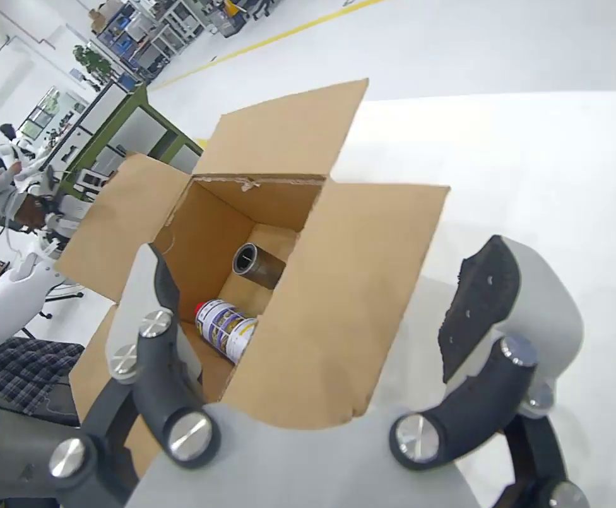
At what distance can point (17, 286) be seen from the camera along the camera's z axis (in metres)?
0.509

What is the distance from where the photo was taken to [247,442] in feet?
0.199

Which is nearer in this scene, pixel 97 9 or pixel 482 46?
pixel 482 46

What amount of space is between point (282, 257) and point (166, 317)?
423 millimetres

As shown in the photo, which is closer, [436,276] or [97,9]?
[436,276]

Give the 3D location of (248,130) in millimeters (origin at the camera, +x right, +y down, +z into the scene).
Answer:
(-89, -177, 423)

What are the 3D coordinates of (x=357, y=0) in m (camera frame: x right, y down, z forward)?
(0.403, -2.137, 2.312)

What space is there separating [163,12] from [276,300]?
5.892 meters

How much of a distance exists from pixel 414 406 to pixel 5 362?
102.6 centimetres

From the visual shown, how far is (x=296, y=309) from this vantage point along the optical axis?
0.241m

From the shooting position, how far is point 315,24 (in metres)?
2.585

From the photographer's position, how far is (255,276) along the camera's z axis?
0.448 metres

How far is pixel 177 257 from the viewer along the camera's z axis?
50.5cm

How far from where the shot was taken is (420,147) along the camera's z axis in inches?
17.33

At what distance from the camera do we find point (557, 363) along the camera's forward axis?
71 millimetres

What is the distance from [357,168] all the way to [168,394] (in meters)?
0.483

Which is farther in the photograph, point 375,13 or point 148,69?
point 148,69
